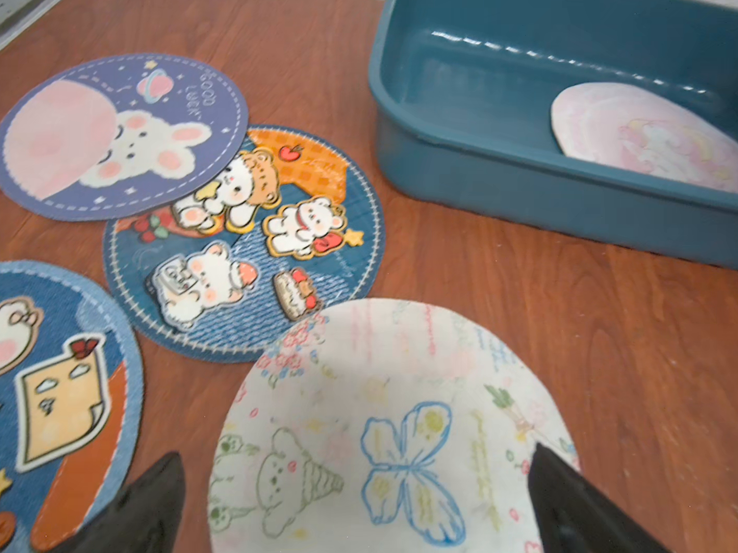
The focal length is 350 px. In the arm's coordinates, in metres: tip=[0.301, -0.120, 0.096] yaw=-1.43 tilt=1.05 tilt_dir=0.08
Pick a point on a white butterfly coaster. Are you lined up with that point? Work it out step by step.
White butterfly coaster: at (398, 427)
Spot straight below the gripper: (340, 477)
Error right in the picture ≈ 0.029 m
Error up in the picture ≈ 0.021 m
Picture right, in the arm's axes = (cos(yaw), sin(yaw)) = (cos(-1.43), sin(-1.43)) = (0.140, -0.990)
Picture up, in the arm's axes = (-sin(yaw), cos(yaw)) = (0.990, 0.140)
Move = error right × picture right + error up × picture up = 0.029 × (0.140, -0.990) + 0.021 × (0.990, 0.140) = (0.025, -0.026) m
Target = tip + move = (0.301, -0.120) + (0.025, -0.026) = (0.326, -0.146) m
Distance to move = √(0.025² + (-0.026)²) = 0.036 m
Lined up (within 0.02 m)? 0.036 ≥ 0.02, so no
